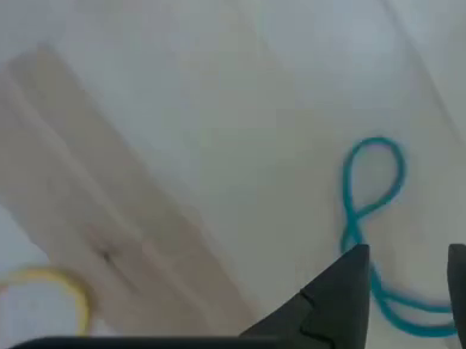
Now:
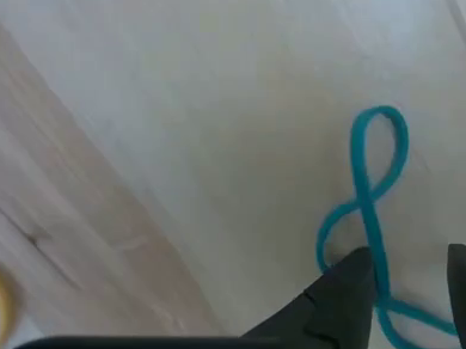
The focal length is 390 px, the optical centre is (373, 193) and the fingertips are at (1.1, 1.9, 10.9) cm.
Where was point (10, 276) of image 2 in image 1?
[87, 285]
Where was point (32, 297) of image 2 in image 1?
[104, 302]
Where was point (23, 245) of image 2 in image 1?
[97, 260]
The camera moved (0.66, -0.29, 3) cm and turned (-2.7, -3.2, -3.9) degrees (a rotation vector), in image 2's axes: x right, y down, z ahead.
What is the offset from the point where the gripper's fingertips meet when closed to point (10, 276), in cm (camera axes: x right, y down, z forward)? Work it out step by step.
Match in image 1: (87, 285)
Lens distortion: small
Corrected for the turn = (87, 285) rotated by (2.7, 3.2, 3.9) degrees = (117, 245)
Parallax in x = 117 - 10 = 107 px
Pixels from centre = 117 - 373 = -256 px
Depth = (focal length * move right - pixels from centre * move ahead) / parallax = (390 * 0.66 - (-256) * 3) / 107 = (257.4 - (-768)) / 107 = 1025.4 / 107 = 9.6 cm
Right of the camera = (x - centre x) * depth / focal length = (10 - 373) * 9.6 / 390 = -8.9 cm
Down from the camera = (y - centre y) * depth / focal length = (276 - 193) * 9.6 / 390 = 2.0 cm
From the fingertips = (right, down, depth) - fingertips = (-8.9, 2.0, 9.6) - (1.1, 1.9, 10.9) = (-10.0, 0.1, -1.3) cm
If I closed now, would that point be between the fingertips? no
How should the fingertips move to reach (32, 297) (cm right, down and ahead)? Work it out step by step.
Match in image 1: (104, 302)
Lens distortion: small
Corrected for the turn = (104, 302) rotated by (2.7, 3.2, 3.9) degrees = (132, 262)
Parallax in x = 132 - 32 = 100 px
Pixels from centre = 132 - 373 = -241 px
Depth = (focal length * move right - pixels from centre * move ahead) / parallax = (390 * 0.66 - (-241) * 3) / 100 = (257.4 - (-723)) / 100 = 980.4 / 100 = 9.8 cm
Right of the camera = (x - centre x) * depth / focal length = (32 - 373) * 9.8 / 390 = -8.6 cm
Down from the camera = (y - centre y) * depth / focal length = (297 - 193) * 9.8 / 390 = 2.6 cm
From the fingertips = (right, down, depth) - fingertips = (-8.6, 2.6, 9.8) - (1.1, 1.9, 10.9) = (-9.7, 0.7, -1.1) cm
If I closed now, would that point be between the fingertips? no
